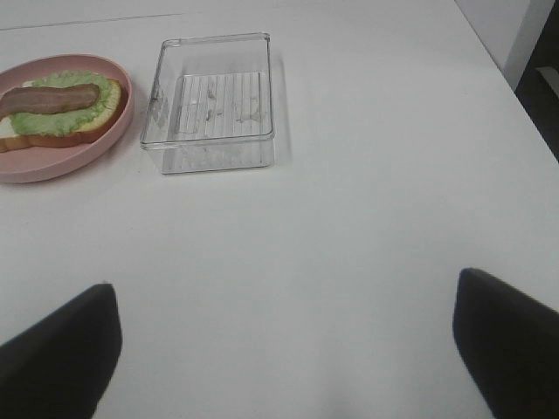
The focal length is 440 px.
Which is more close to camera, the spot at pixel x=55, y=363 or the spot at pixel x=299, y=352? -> the spot at pixel x=55, y=363
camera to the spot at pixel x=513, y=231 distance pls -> roughly 0.398 m
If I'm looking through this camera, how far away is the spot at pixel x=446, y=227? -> roughly 0.405 m
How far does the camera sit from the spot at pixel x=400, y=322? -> roughly 0.351 m
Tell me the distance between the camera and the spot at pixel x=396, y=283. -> roughly 0.372 m
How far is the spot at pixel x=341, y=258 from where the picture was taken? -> roughly 0.391 m
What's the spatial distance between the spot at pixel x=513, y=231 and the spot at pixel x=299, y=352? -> roughly 0.222 m
